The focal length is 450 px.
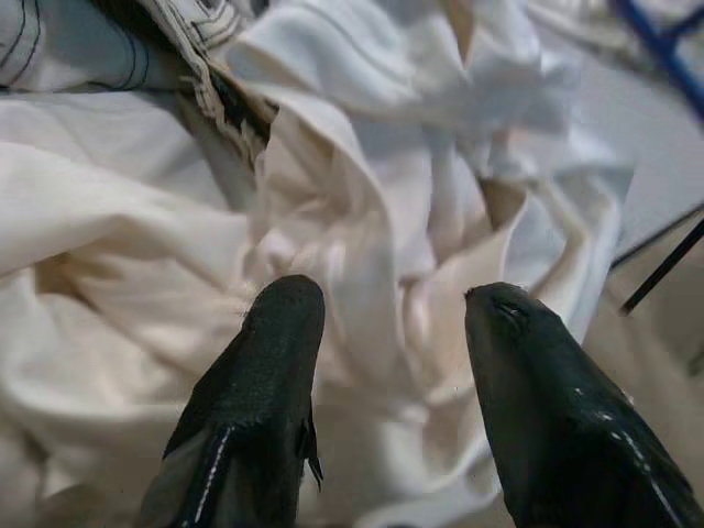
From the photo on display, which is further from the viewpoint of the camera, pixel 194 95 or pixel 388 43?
pixel 194 95

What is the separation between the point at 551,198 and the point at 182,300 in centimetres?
14.0

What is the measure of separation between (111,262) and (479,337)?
0.343 ft

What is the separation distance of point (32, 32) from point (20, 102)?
2.8 centimetres

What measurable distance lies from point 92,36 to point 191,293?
116 millimetres

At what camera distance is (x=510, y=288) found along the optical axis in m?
0.090

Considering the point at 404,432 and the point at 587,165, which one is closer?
the point at 404,432

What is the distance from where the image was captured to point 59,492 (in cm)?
10.9

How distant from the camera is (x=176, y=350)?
0.416 feet

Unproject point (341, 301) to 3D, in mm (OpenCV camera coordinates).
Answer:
(-4, 10, 123)

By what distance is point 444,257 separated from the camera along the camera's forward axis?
0.502 feet

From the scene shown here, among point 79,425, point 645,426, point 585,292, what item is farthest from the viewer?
point 585,292

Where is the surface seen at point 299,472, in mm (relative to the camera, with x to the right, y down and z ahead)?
(-10, 36, 77)

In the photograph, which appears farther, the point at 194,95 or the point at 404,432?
the point at 194,95

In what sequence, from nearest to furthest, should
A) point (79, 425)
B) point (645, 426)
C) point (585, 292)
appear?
point (645, 426) → point (79, 425) → point (585, 292)

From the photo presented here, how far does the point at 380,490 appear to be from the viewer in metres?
0.124

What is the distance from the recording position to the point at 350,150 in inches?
5.25

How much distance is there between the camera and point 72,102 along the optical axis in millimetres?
166

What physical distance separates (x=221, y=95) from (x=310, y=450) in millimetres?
158

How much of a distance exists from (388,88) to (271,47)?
3.6 centimetres

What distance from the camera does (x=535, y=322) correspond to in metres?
0.077

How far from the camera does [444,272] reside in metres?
0.146

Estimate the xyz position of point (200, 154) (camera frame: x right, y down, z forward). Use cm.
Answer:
(-6.7, -4.7, 19.1)
